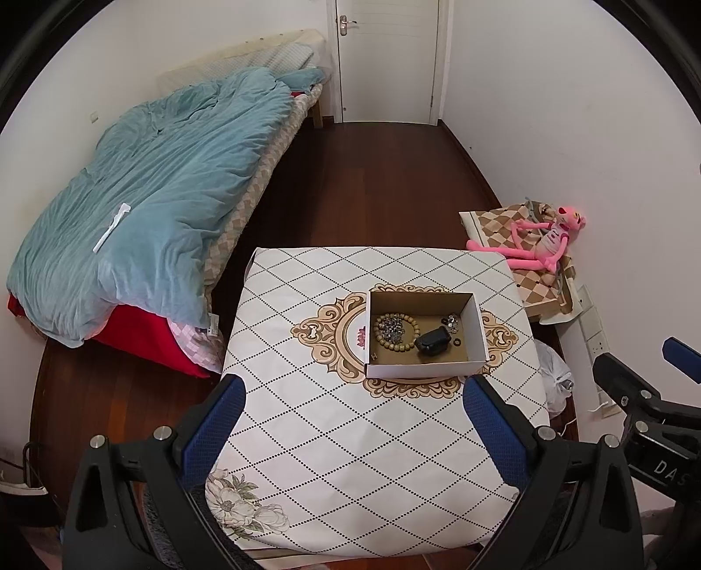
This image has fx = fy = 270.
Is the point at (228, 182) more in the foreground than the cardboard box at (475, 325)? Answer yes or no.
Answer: no
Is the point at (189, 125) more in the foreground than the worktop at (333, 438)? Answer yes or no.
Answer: no
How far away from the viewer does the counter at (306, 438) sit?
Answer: around 36.0cm
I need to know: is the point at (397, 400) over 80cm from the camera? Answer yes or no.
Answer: no
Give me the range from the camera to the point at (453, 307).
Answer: around 44.4cm
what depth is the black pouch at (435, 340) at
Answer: around 38.5cm
